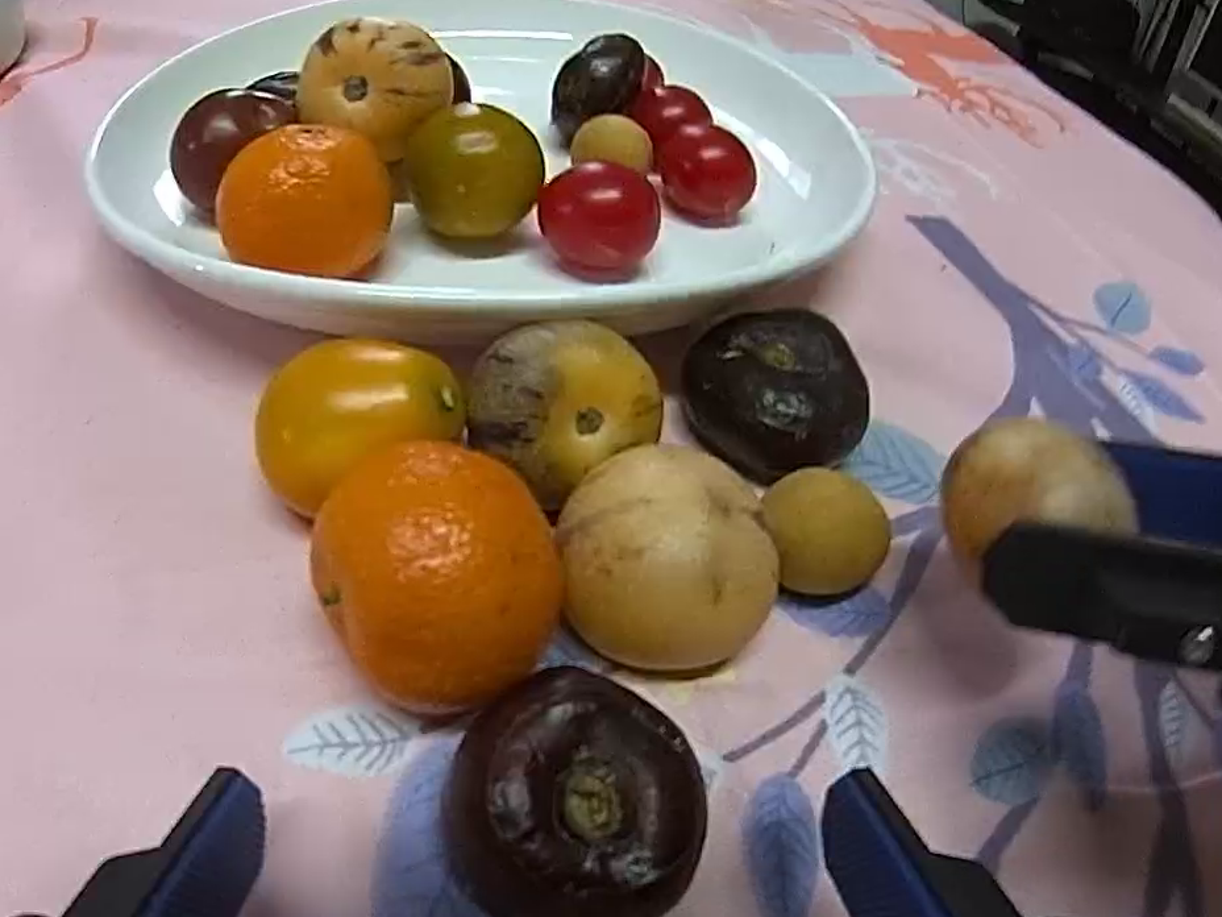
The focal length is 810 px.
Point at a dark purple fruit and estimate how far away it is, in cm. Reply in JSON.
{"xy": [573, 799], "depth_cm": 11.8}
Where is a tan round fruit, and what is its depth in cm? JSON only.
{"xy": [668, 555], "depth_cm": 13.2}
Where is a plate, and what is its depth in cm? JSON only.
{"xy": [536, 30], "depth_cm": 30.5}
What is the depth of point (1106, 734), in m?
0.148
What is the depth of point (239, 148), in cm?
19.5
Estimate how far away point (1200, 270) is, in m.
0.279
